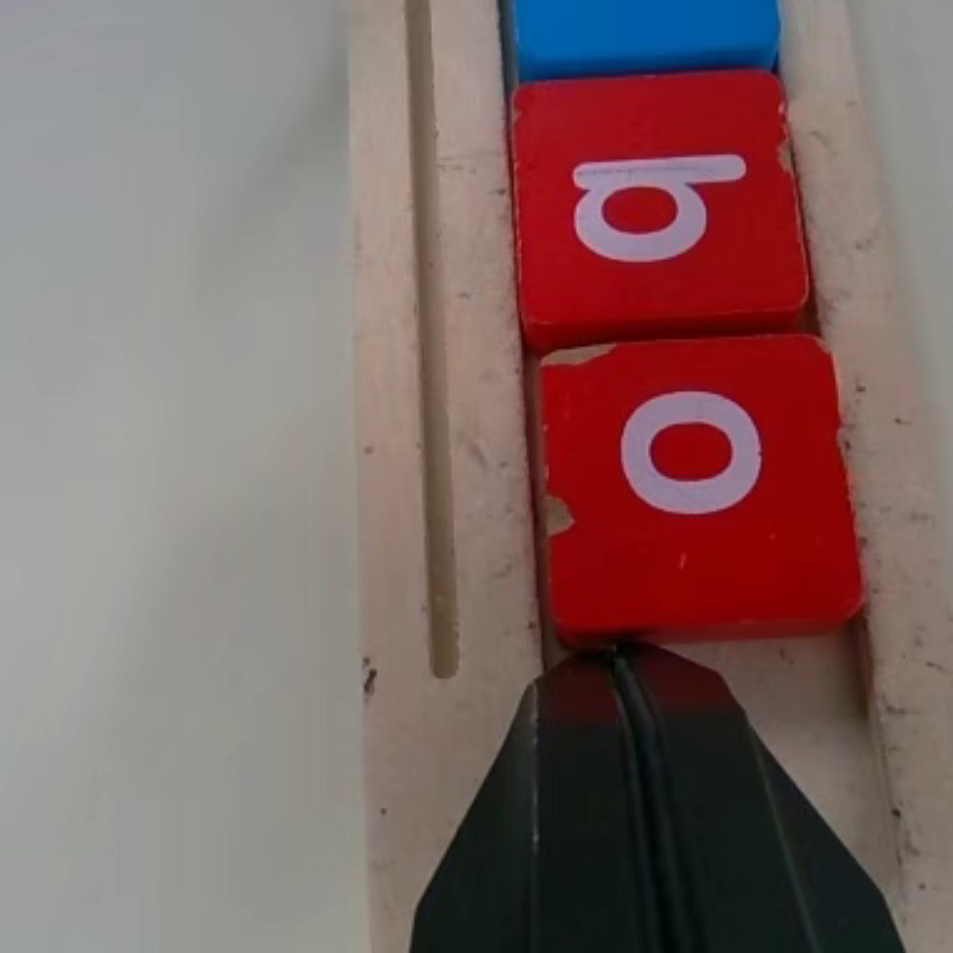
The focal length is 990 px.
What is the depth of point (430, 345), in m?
0.11
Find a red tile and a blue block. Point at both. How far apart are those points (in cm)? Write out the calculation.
Red tile: at (657, 198), depth ≈ 10.2 cm
Blue block: at (567, 38), depth ≈ 10.8 cm
Difference across the image ≈ 2.2 cm
Depth difference = 10.8 - 10.2 = 0.6 cm
Straight-line distance = √(difference across the image² + depth difference²) = √(2.2² + 0.6²) = 2.3 cm
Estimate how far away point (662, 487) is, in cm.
9.8
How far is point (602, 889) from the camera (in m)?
0.06
